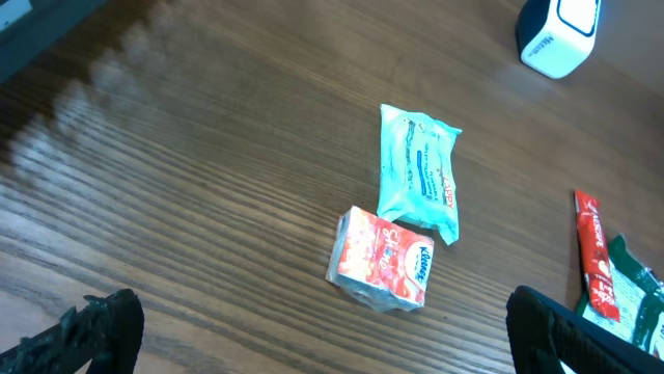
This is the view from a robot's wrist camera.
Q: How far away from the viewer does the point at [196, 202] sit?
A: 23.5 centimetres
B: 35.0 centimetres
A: A
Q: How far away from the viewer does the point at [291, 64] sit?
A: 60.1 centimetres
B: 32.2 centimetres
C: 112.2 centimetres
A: B
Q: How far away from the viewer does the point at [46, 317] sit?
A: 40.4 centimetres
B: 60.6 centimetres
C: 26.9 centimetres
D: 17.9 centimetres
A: D
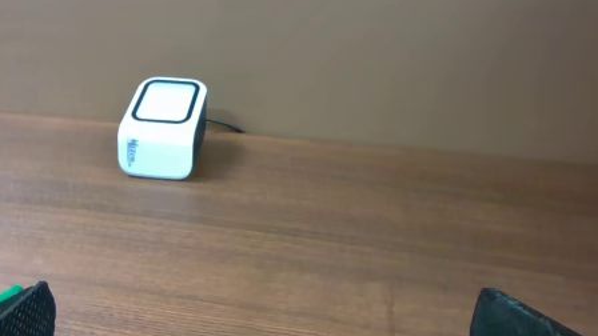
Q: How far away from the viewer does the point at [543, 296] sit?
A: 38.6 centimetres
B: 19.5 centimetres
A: A
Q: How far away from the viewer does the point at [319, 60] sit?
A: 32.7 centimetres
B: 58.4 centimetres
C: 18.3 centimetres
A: B
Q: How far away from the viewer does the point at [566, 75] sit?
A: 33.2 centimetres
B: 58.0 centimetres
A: B
